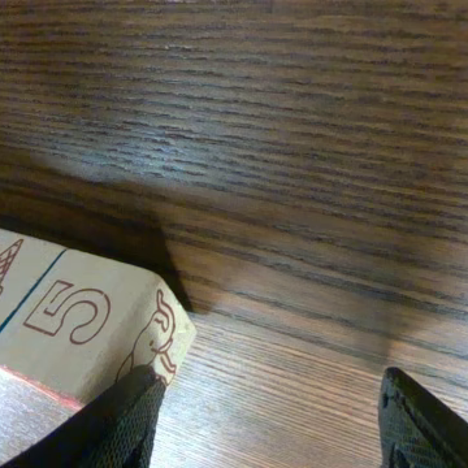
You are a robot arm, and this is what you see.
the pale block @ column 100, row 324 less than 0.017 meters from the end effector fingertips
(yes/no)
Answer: No
